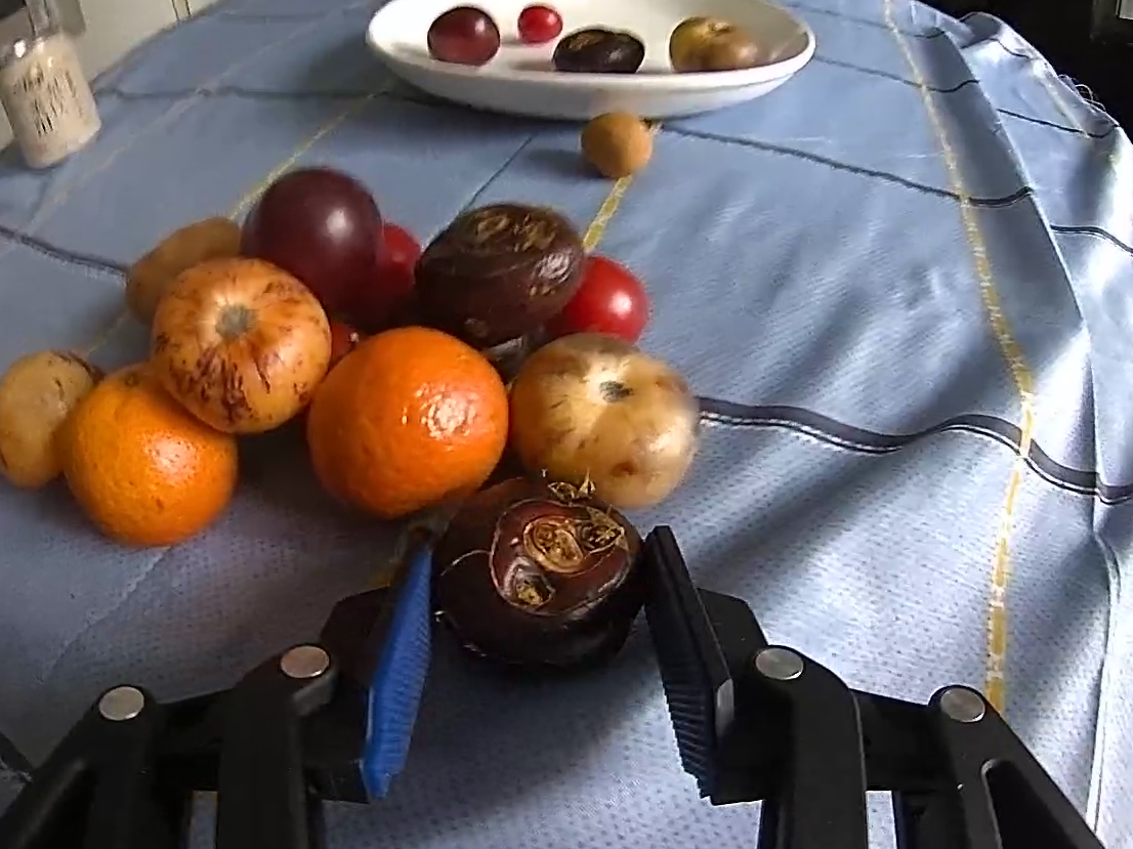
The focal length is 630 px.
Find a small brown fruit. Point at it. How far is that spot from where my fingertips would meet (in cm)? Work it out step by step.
Where the fingertips would meet: at (550, 559), depth ≈ 12.9 cm
Small brown fruit: at (616, 142), depth ≈ 23.5 cm
Ahead = object depth − fingertip depth = 23.5 − 12.9 = 10.6 cm
Right of the fingertips ≈ 2.7 cm
Down from the fingertips ≈ -13.2 cm
Total distance = √(ahead² + right² + down²) = √(10.6² + 2.7² + (-13.2)²) = 17.1 cm
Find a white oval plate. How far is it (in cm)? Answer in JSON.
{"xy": [731, 92], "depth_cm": 25.3}
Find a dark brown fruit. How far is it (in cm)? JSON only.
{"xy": [541, 572], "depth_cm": 10.8}
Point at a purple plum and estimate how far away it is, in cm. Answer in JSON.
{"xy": [319, 228], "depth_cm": 14.6}
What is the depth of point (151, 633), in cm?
11.9
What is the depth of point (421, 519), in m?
0.13
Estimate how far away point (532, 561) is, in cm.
10.8
